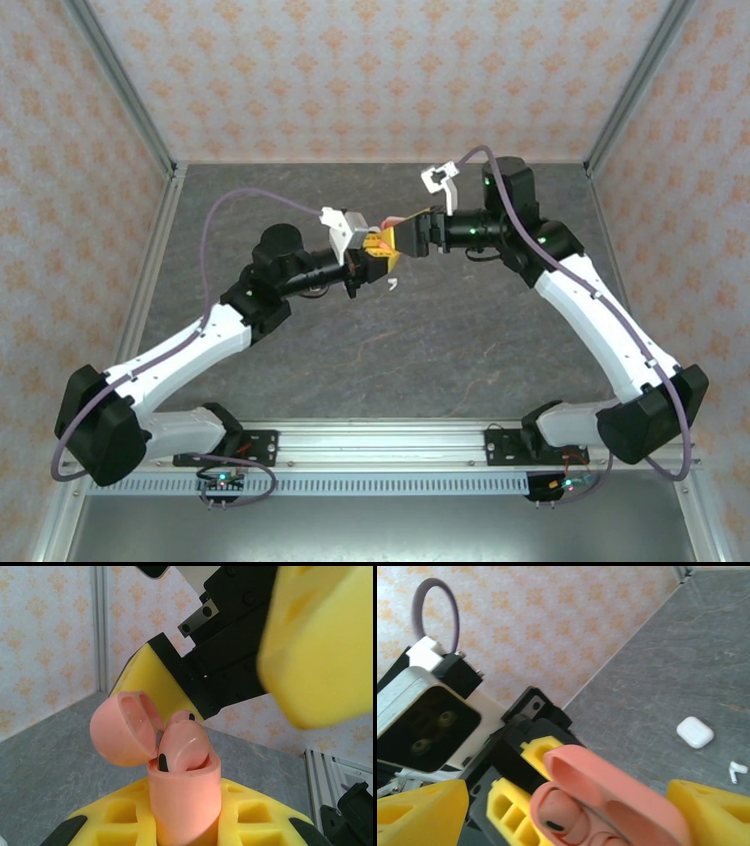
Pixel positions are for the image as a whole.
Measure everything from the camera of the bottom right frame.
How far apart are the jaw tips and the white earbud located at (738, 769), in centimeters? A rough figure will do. 36 cm.
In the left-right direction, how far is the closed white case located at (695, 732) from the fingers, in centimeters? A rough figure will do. 23 cm right.
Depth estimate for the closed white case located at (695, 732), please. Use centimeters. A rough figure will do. 40 cm.
